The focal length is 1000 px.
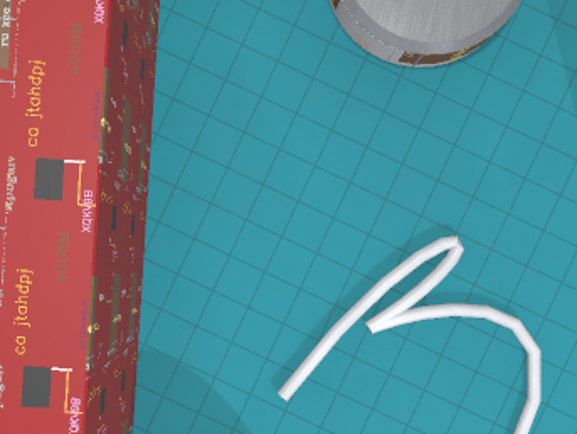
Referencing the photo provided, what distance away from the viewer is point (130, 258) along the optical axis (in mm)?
389

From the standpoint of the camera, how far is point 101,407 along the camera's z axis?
0.326 m

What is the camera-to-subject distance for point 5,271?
290 millimetres

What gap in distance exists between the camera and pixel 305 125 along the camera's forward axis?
454mm

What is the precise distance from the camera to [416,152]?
1.496ft

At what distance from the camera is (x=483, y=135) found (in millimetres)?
458

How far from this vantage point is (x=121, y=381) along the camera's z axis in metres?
0.384

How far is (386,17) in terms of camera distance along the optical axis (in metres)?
0.423
